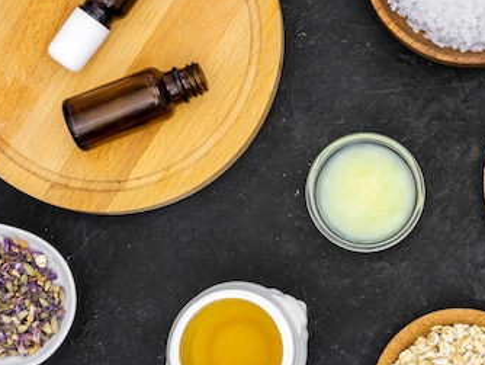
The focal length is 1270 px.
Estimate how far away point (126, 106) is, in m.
0.686
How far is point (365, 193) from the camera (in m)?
0.730
